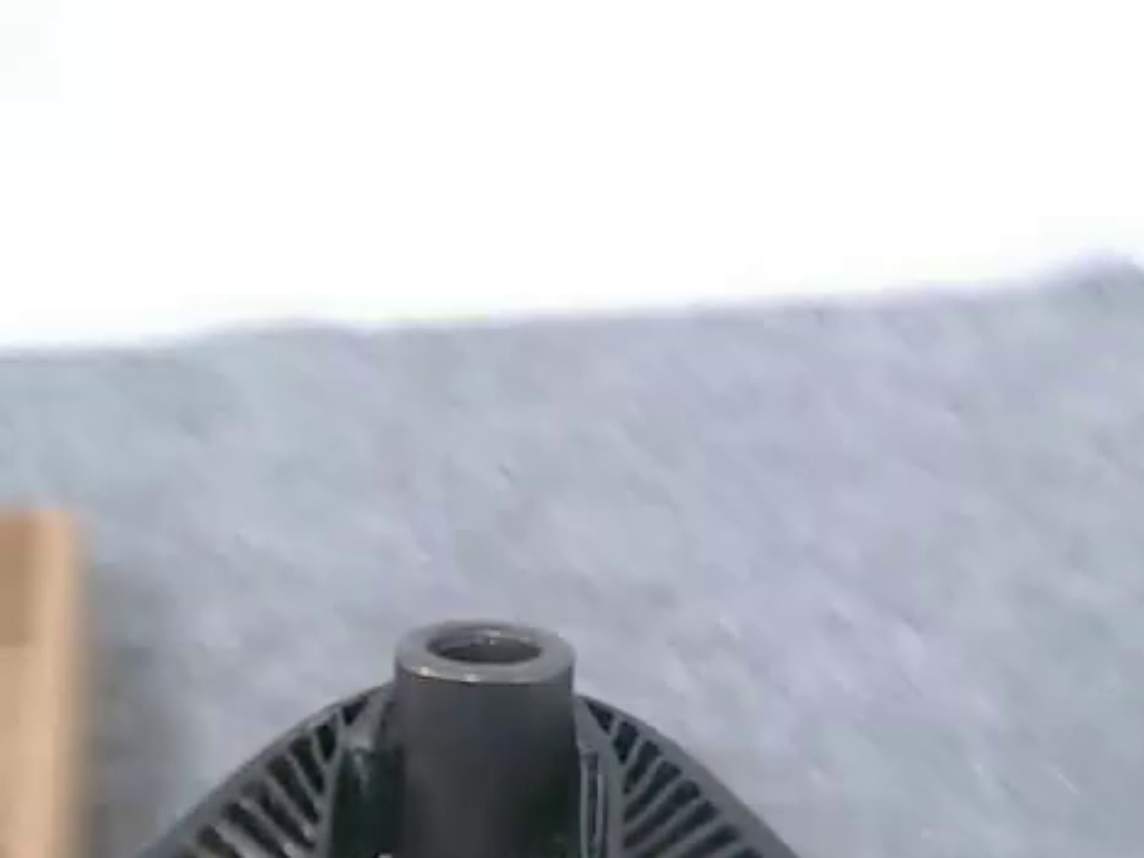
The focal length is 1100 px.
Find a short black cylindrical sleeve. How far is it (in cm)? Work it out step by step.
Pixel: (476, 834)
Endpoints: (395, 811), (579, 811)
Size in pixels = 579 - 395 = 184 px
Physical size ~ 1.8 cm
Depth = focal length * physical size / size in pixels = 1100 * 1.8 / 184 = 10.8 cm
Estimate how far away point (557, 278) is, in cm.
43.9
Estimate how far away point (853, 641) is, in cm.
30.1
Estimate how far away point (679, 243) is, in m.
0.45
